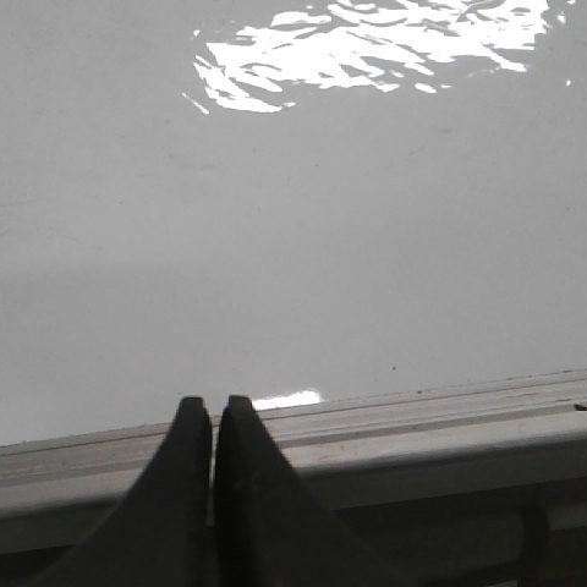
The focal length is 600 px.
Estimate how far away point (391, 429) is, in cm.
17.3
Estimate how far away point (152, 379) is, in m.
0.18
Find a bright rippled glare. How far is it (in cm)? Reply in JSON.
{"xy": [388, 45], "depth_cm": 20.3}
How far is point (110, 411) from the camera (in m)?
0.18
